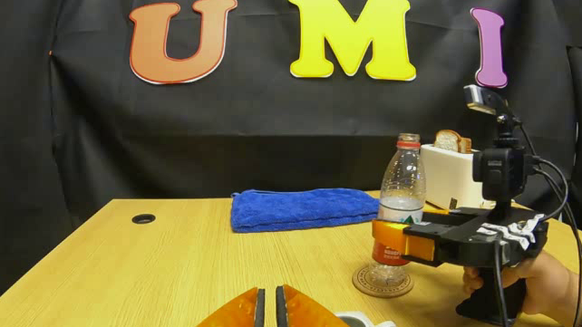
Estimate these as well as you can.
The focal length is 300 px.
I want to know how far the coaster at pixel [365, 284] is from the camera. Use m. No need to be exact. Roughly 0.34 m from the viewpoint.
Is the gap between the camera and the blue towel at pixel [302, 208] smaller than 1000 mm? Yes.
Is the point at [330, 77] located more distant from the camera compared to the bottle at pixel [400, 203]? Yes.
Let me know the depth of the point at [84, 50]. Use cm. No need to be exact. About 59 cm from the camera.
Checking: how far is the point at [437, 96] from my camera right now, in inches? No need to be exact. About 27 in from the camera.
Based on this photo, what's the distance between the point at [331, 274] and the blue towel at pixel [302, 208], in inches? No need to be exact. I get 8 in.
